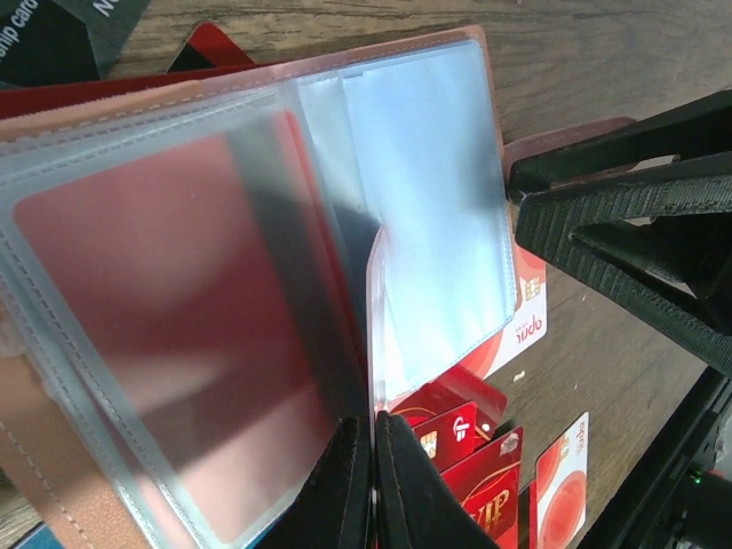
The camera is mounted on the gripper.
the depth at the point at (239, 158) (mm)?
90 millimeters

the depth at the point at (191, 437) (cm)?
9.5 centimeters

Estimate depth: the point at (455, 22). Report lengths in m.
0.140 meters

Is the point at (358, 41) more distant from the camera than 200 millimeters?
no

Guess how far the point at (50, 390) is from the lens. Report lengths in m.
0.079 meters

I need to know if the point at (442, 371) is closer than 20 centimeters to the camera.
yes

